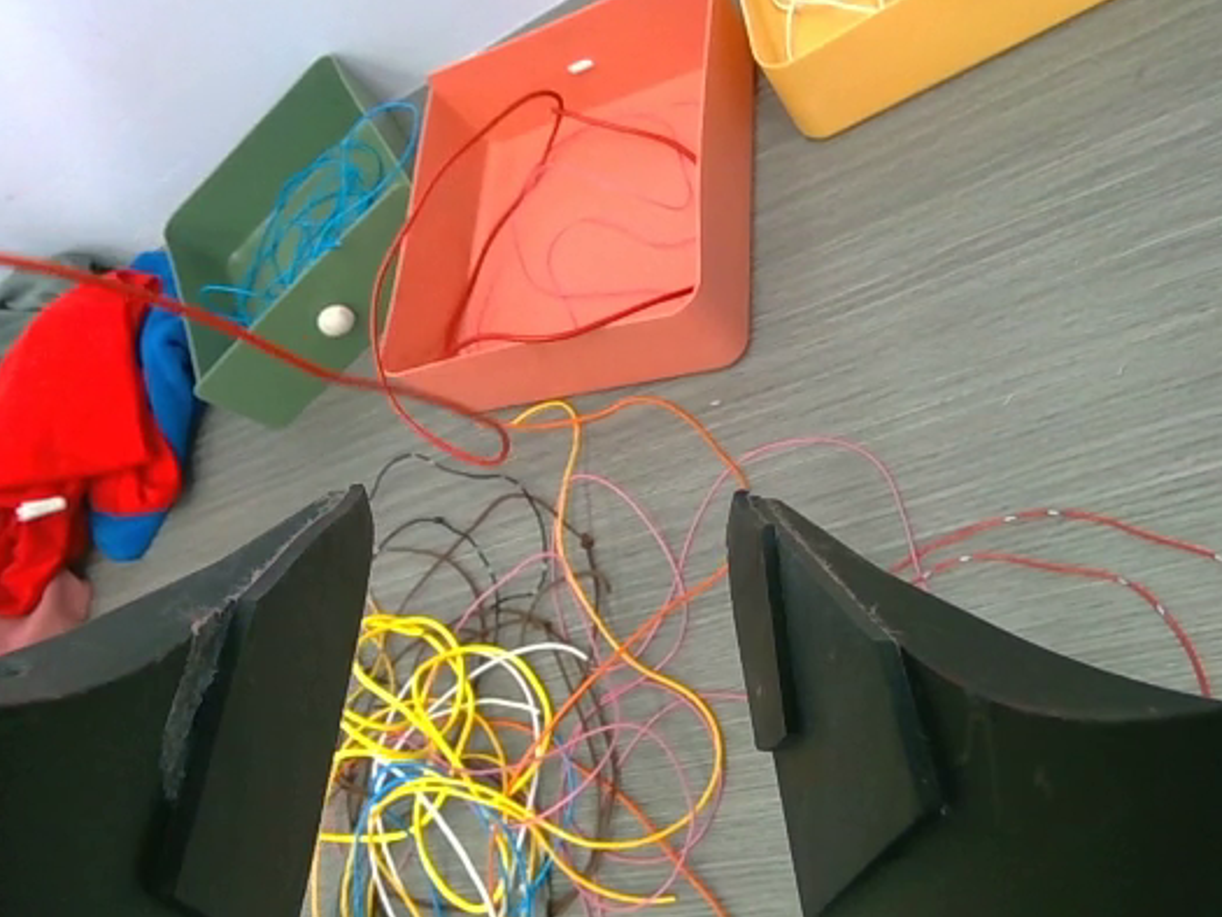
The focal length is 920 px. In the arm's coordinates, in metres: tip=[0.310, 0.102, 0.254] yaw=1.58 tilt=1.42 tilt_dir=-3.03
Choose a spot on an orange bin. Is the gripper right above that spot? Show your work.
Orange bin: at (627, 222)
Spot straight below the gripper: (936, 738)
Error right in the picture ≈ -0.108 m
Error up in the picture ≈ 0.276 m
Picture right, in the arm's axes = (cos(yaw), sin(yaw)) = (cos(1.58), sin(1.58)) = (-0.009, 1.000)
Picture up, in the arm's axes = (-sin(yaw), cos(yaw)) = (-1.000, -0.009)
Move = error right × picture right + error up × picture up = -0.108 × (-0.009, 1.000) + 0.276 × (-1.000, -0.009) = (-0.275, -0.110) m
Goal = tip + move = (0.310, 0.102) + (-0.275, -0.110) = (0.035, -0.008) m
Distance to move = √((-0.275)² + (-0.110)²) = 0.296 m
Lined up (within 0.02 m)? 0.296 ≥ 0.02, so no
